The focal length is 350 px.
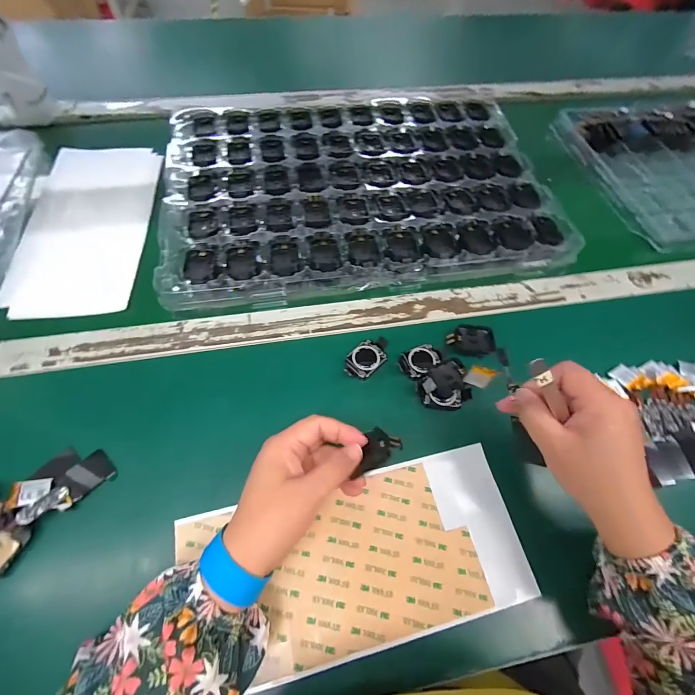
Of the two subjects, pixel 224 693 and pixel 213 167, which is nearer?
pixel 224 693

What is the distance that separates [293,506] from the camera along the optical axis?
0.23 m

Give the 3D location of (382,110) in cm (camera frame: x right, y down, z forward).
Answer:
(5.4, -36.5, 53.6)

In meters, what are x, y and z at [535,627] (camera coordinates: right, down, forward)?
(0.172, 0.256, 0.318)

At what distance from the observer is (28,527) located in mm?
279

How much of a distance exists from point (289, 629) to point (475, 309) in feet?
1.17

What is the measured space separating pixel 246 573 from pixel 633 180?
70.9 centimetres

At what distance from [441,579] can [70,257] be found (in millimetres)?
557

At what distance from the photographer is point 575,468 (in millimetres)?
239

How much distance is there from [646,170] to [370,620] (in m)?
0.71

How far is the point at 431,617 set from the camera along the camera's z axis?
10.74 inches

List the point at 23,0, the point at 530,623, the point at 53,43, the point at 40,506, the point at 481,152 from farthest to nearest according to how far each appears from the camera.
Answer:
the point at 53,43
the point at 23,0
the point at 481,152
the point at 530,623
the point at 40,506

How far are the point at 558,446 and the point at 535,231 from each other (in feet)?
0.99

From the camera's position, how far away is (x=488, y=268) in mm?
423

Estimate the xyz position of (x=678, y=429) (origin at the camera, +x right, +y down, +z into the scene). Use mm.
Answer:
(323, 80, 341)

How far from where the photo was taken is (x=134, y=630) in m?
0.21

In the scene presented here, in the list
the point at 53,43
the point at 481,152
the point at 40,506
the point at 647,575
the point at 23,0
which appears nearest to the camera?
the point at 647,575

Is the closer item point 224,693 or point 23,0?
point 224,693

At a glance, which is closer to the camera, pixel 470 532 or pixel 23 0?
pixel 470 532

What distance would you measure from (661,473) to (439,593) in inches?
9.30

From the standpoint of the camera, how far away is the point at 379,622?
0.882 feet

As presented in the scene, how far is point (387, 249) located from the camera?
41.0cm

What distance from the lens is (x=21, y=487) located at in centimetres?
28.4
